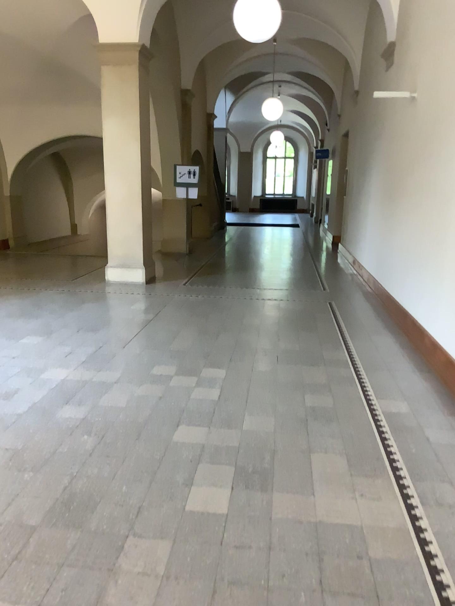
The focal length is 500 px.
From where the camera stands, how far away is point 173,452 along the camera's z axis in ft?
9.25

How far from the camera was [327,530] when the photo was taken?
2211 mm

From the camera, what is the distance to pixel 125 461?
107 inches

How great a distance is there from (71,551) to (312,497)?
1.13 meters

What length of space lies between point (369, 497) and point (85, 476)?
4.68ft

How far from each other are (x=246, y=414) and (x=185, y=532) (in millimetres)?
1210

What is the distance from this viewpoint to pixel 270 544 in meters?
2.12

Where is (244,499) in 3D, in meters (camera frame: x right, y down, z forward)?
(0.08, 0.98, 2.42)

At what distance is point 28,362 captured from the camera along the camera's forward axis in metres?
4.17

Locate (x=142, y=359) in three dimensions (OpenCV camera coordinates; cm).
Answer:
(-72, 54, 427)

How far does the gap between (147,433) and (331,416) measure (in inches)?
47.6

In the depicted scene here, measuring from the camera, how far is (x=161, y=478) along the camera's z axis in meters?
2.57

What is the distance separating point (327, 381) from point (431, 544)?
1855mm

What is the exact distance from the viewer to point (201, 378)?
391cm

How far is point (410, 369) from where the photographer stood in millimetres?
4238

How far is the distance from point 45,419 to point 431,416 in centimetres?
252

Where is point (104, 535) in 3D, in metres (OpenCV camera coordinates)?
(-0.52, 1.02, 2.14)

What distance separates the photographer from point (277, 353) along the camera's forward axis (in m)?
4.57
